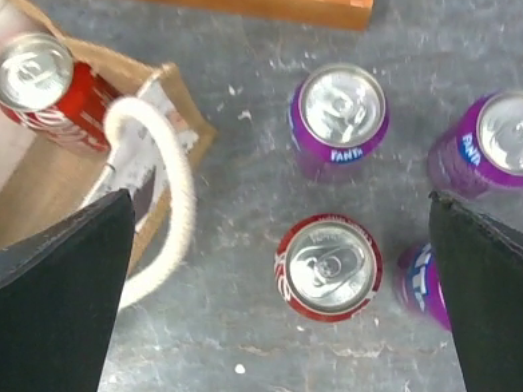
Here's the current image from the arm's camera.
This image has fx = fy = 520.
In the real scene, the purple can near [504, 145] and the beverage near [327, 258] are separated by 13 cm, point to point.
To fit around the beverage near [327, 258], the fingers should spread 6 cm.
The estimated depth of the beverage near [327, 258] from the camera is 30 cm.
